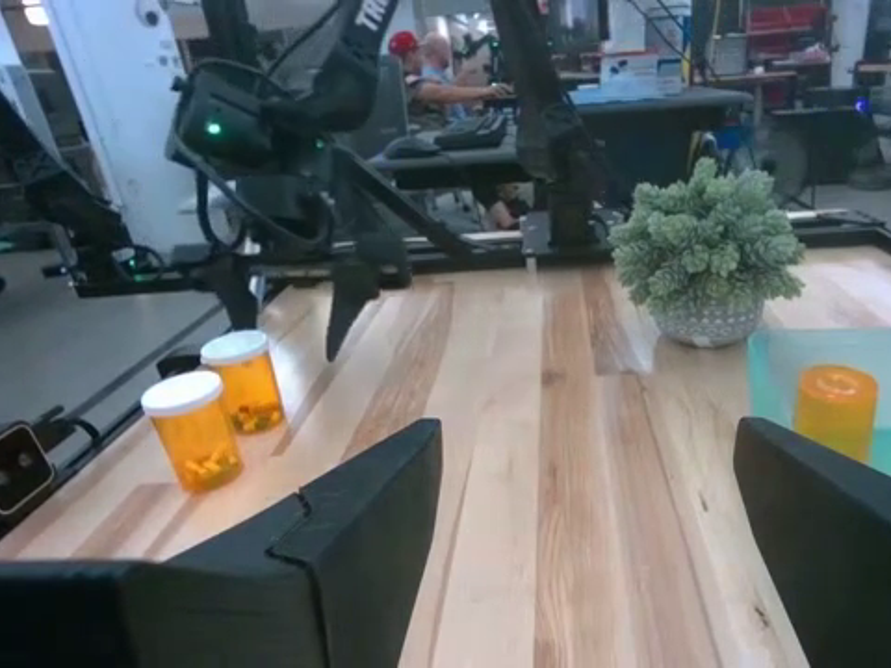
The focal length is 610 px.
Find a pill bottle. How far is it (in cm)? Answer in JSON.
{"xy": [182, 399], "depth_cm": 35.4}
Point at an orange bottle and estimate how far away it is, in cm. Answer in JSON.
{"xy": [838, 388], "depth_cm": 31.3}
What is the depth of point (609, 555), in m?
0.311
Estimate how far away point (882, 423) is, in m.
0.392
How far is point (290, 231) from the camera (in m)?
0.478
